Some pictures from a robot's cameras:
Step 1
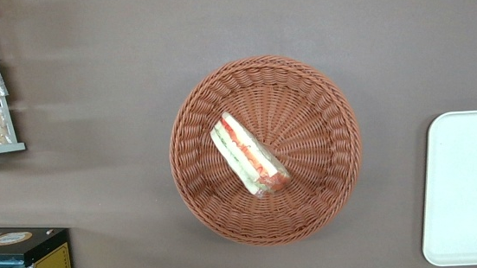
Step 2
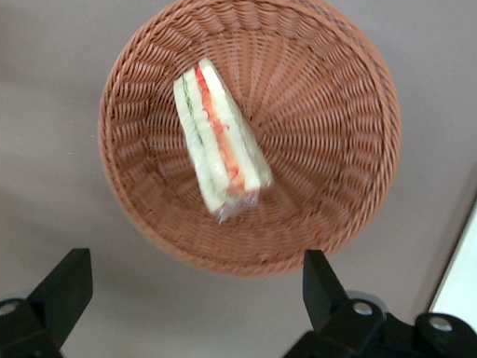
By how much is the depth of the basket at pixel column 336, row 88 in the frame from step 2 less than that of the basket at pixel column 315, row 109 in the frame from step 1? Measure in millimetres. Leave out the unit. 163
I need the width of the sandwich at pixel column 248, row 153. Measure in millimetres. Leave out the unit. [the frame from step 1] 54
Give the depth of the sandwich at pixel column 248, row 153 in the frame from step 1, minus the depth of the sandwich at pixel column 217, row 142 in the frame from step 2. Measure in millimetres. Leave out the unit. 167
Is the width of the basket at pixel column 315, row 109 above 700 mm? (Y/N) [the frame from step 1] N
